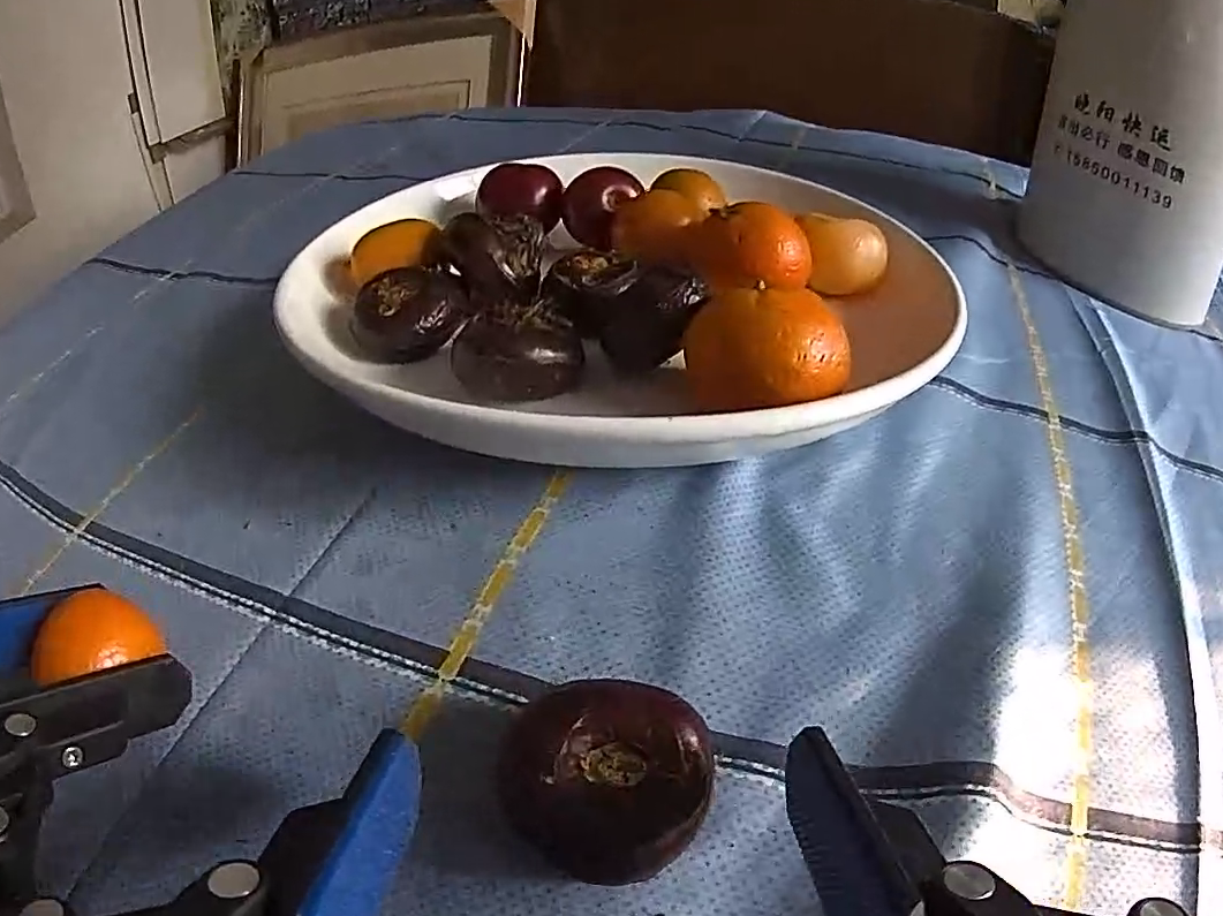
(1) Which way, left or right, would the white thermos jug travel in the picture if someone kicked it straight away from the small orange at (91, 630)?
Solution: right
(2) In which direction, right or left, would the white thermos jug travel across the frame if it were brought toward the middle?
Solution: left
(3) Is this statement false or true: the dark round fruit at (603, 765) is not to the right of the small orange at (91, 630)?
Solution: false
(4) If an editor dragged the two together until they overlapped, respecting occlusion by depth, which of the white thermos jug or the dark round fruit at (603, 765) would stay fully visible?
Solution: the dark round fruit
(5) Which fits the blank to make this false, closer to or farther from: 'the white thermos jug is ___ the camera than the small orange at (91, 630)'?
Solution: closer to
